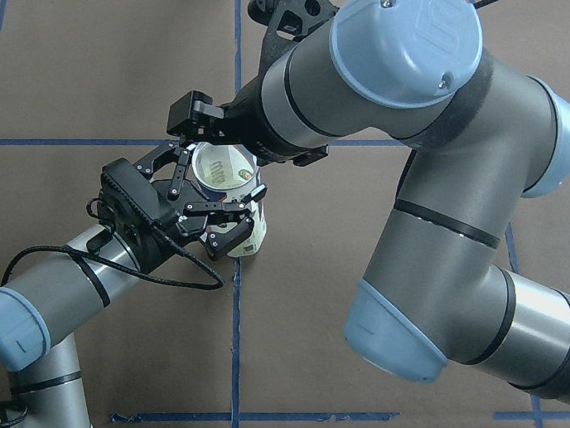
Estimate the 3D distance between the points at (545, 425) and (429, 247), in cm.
53.3
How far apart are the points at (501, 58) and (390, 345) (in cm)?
73.5
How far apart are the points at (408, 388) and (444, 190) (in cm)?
47.2
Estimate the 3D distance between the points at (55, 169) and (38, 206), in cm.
6.4
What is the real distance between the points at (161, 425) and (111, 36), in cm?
62.1
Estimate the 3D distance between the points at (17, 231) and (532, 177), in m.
0.701
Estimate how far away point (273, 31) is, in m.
0.456
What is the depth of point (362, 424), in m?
0.755
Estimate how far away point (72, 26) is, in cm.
97.3
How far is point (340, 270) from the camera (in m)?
0.825
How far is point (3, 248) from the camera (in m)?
0.832
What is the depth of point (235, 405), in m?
0.763
